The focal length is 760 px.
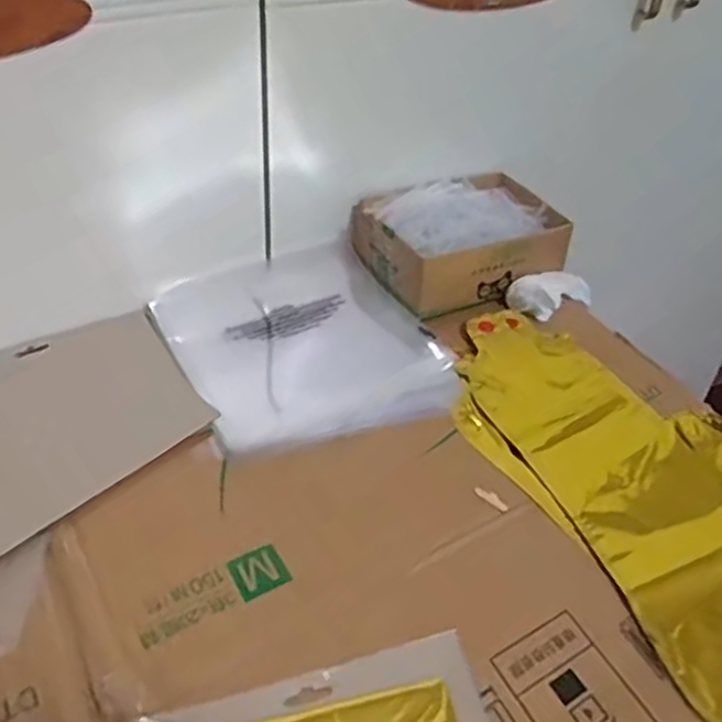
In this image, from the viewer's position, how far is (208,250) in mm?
738

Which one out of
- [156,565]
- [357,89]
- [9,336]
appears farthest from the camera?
[357,89]

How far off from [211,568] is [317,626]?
3.19 inches

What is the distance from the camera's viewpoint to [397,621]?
0.52m

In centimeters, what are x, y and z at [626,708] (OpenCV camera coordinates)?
(16.4, 21.1, 48.3)

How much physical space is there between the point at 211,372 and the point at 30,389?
0.20m

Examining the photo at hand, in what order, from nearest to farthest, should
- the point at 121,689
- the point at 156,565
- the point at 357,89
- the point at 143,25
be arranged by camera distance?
the point at 121,689 → the point at 156,565 → the point at 143,25 → the point at 357,89

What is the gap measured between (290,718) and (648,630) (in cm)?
24.0

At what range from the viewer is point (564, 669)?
19.56 inches

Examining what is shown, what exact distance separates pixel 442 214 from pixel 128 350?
32.6cm

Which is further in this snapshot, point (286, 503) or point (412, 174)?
point (412, 174)

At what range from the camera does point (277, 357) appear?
2.756ft

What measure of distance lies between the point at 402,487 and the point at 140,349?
10.74 inches

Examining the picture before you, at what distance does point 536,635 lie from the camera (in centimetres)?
51.3

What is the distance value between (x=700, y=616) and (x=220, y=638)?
0.32m

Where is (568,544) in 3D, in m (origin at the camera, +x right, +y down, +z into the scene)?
(0.152, 0.132, 0.563)

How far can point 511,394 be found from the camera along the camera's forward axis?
0.67 m

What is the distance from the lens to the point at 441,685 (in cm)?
47.7

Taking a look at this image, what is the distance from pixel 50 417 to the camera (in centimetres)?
65.9

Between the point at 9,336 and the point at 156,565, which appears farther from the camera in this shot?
the point at 9,336

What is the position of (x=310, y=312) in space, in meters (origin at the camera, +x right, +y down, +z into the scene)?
(-0.048, -0.049, 0.744)

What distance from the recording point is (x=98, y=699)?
0.47m

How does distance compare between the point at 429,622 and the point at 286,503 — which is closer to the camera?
the point at 429,622
